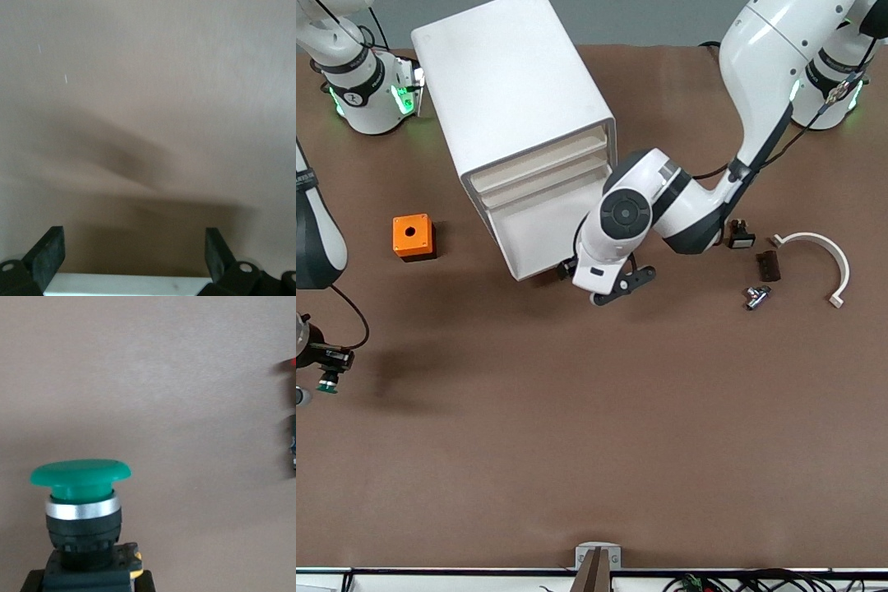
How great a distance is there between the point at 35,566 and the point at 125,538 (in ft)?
0.217

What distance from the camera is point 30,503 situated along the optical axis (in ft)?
0.794

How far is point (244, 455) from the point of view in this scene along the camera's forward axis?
0.255 meters

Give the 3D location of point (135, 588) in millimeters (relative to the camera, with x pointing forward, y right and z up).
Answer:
(142, -5, -57)

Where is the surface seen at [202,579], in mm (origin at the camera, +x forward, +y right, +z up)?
(262, 38, -96)

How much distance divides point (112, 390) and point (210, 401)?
0.066 meters

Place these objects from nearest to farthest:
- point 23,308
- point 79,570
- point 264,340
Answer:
point 79,570 < point 23,308 < point 264,340

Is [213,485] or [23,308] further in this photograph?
[213,485]

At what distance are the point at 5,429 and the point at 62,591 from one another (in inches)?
5.43

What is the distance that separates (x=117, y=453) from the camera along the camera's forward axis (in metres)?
0.245

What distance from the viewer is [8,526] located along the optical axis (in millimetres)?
242

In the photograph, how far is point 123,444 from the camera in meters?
0.245

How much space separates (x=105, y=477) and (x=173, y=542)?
0.139 meters

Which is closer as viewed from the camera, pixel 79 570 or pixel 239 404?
pixel 79 570

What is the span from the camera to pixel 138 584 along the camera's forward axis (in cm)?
14.2

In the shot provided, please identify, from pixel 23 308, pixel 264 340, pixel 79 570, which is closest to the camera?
pixel 79 570

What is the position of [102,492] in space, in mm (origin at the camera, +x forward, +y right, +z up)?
(136, -17, -18)

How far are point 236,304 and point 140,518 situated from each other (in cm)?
15.3

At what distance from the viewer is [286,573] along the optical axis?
26.9cm

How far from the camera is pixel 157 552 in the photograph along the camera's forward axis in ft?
0.839

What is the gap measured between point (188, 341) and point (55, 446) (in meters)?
0.111

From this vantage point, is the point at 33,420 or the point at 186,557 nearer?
the point at 33,420

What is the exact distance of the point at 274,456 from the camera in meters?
0.258
